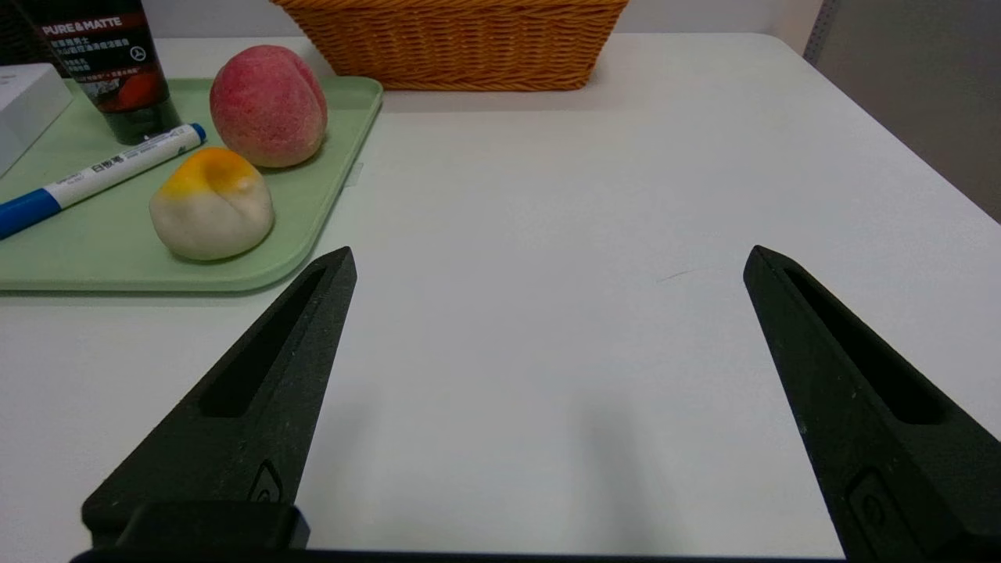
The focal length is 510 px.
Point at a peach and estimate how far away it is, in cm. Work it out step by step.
Position in the image: (266, 96)
Edge pixels: (218, 131), (318, 84)
Span in pixels = √((318 - 218)² + (131 - 84)²) = 110 px
True span ≈ 7.0 cm
Depth = focal length × true span / span in pixels = 510 × 7.0 / 110 = 32.5 cm
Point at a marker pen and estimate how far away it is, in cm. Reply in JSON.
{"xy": [43, 202], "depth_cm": 30.7}
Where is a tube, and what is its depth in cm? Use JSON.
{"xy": [95, 30], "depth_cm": 33.6}
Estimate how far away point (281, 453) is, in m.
0.079
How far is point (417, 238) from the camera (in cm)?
29.5
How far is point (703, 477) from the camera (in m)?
0.187
